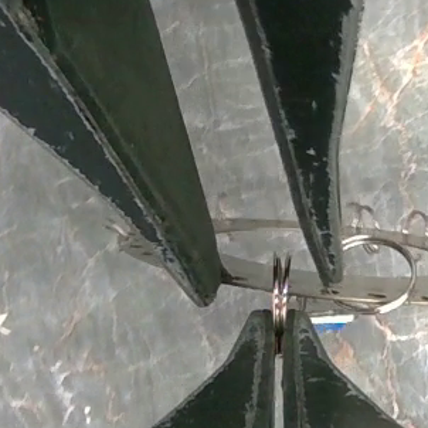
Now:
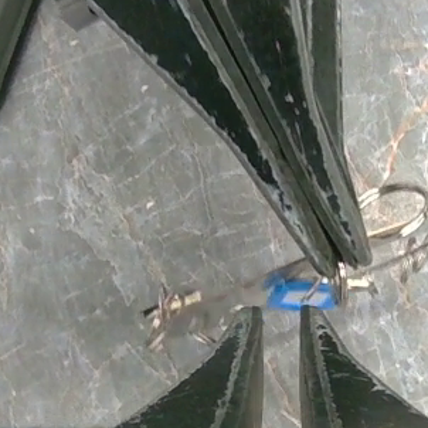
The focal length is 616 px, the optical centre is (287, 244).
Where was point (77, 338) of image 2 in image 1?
[70, 225]
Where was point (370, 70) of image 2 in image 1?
out of view
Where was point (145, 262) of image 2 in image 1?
hidden
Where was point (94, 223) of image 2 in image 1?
hidden
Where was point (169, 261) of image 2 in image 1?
hidden
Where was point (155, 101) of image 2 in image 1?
out of view
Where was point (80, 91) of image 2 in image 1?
out of view
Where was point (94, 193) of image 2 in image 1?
hidden
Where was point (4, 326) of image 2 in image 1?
out of view
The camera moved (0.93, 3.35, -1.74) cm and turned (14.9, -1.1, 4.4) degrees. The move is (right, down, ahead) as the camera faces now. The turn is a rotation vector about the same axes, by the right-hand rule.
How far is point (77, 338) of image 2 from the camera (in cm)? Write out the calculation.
Match in image 1: (70, 225)
Lens distortion: small
With the camera's turn undone = (70, 225) rotated by (-14.9, 1.1, -4.4) degrees = (82, 404)
Shift in y = 404 - 338 = 66 px
Pixels from centre = 404 - 244 = 160 px
Depth = (focal length * move down - pixels from centre * move ahead) / shift = (616 * 3.35 - 160 * (-1.74)) / 66 = (2063.6 - (-278.4)) / 66 = 2342 / 66 = 35.5 cm
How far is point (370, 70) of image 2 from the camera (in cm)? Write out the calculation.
Match in image 1: out of view, so can't triangulate
Depth by eye: about 36.1 cm
